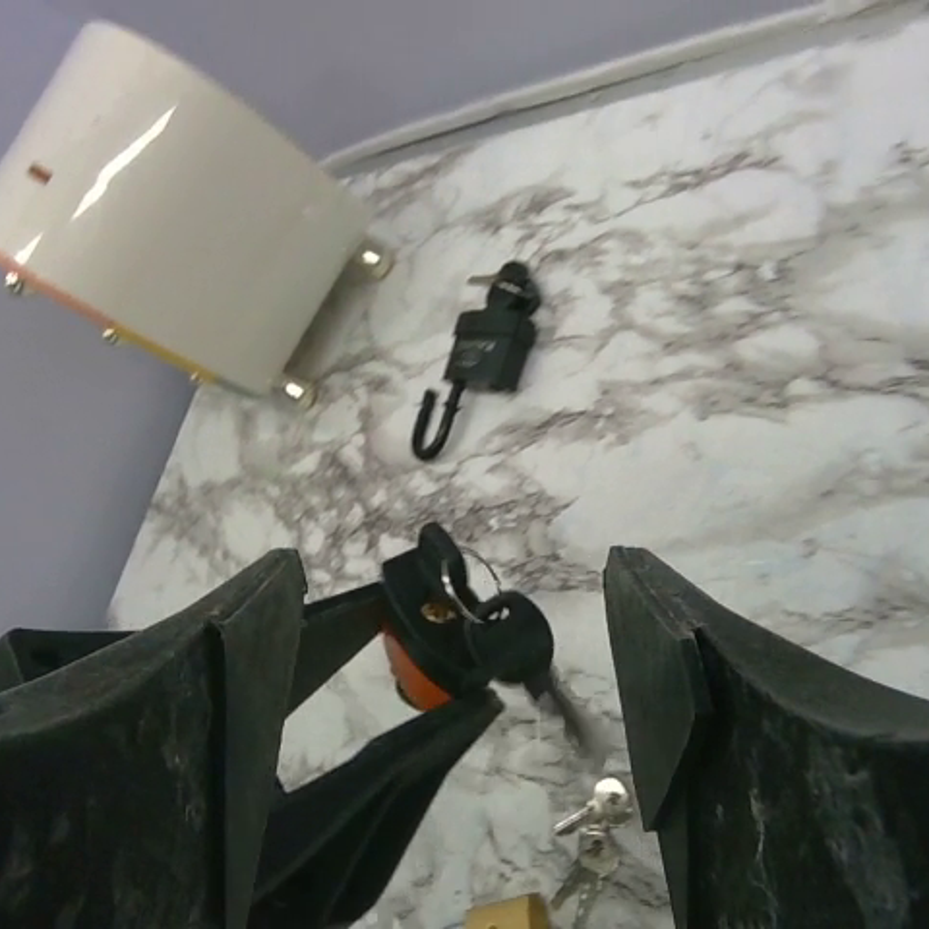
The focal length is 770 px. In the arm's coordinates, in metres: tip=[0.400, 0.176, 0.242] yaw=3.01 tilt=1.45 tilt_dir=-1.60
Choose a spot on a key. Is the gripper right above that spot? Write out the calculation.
Key: at (608, 808)
Spot straight below the gripper: (822, 734)
Offset right in the picture ≈ -0.101 m
Offset up in the picture ≈ -0.018 m
Picture right, in the arm's axes = (cos(yaw), sin(yaw)) = (cos(3.01), sin(3.01)) = (-0.991, 0.131)
Picture up, in the arm's axes = (-sin(yaw), cos(yaw)) = (-0.131, -0.991)
Move = offset right × picture right + offset up × picture up = -0.101 × (-0.991, 0.131) + (-0.018) × (-0.131, -0.991) = (0.102, 0.005) m
New position = tip + move = (0.400, 0.176) + (0.102, 0.005) = (0.502, 0.181) m
Distance to move = √(0.102² + 0.005²) = 0.102 m
Lined up (within 0.02 m)? 0.102 ≥ 0.02, so no
